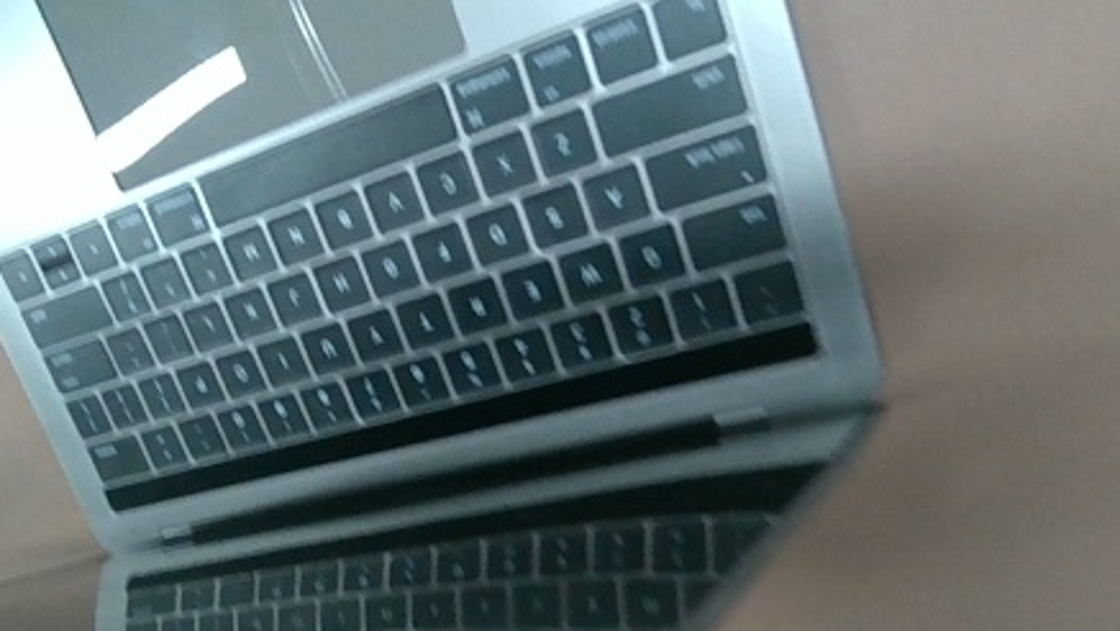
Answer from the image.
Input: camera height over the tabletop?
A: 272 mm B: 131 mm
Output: A
